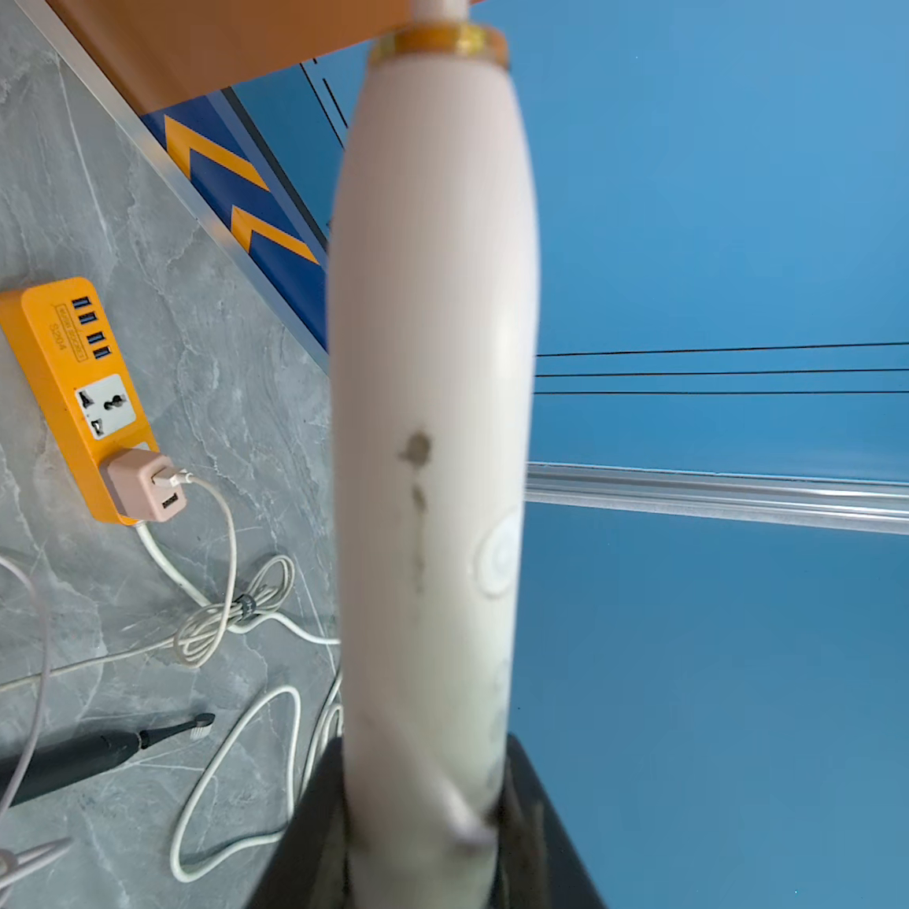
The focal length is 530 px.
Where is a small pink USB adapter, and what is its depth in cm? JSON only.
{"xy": [141, 482], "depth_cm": 34.3}
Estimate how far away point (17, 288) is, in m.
0.320
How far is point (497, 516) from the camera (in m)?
0.059
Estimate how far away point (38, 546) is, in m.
0.358
